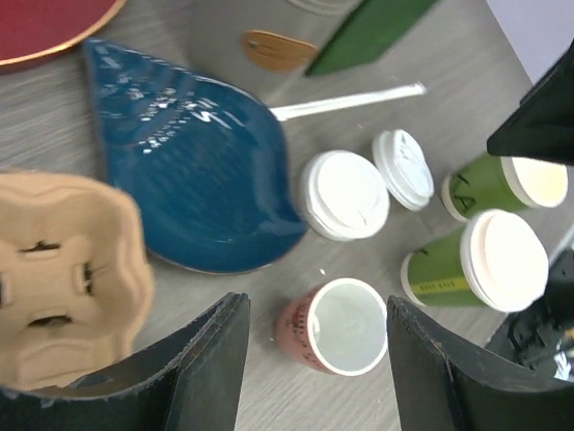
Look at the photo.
The side-to-side move that centers the gripper on the pink-handled mug is 1 cm right.
Taken left-right from the claw, the round white plastic sip lid at (400, 160) is located 8 cm right.
Along where the gripper points, the separation between its tips and the round white plastic sip lid at (400, 160) is 25 cm.
